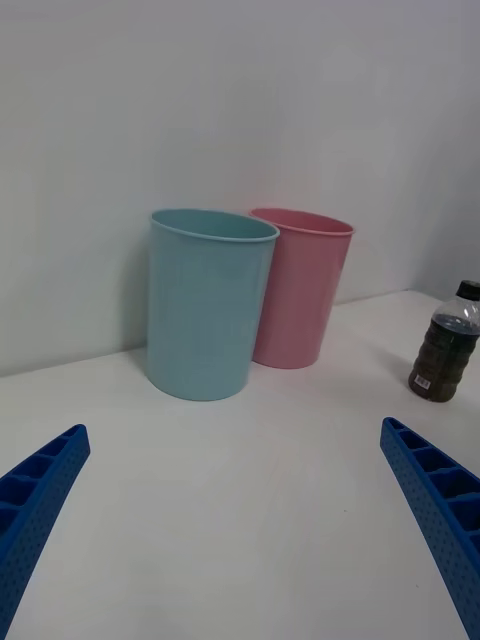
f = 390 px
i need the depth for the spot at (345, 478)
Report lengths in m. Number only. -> 0.412
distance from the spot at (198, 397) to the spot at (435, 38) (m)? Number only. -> 0.796
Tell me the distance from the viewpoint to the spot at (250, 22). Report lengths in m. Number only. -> 0.495
